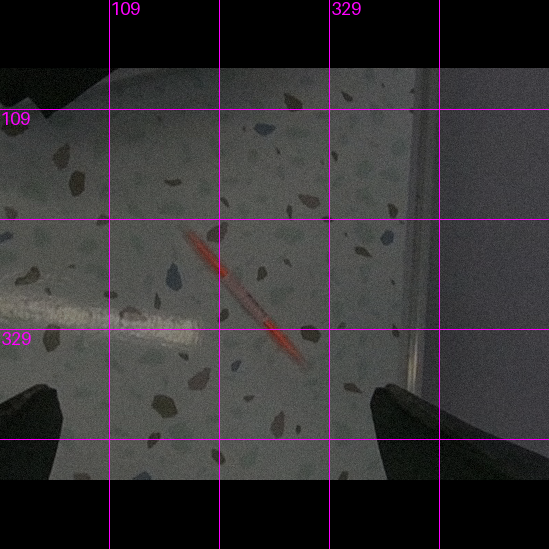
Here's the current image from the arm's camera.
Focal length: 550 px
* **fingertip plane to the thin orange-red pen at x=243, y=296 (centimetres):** 21.6
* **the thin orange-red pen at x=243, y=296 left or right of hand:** right
